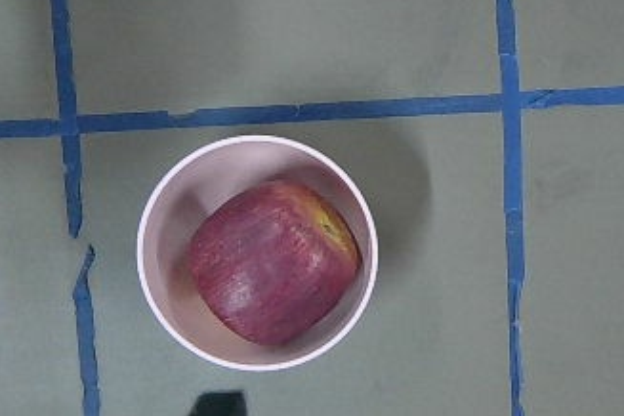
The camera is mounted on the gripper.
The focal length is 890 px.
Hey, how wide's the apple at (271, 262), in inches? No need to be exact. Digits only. 3
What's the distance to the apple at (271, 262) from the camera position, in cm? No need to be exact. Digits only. 45
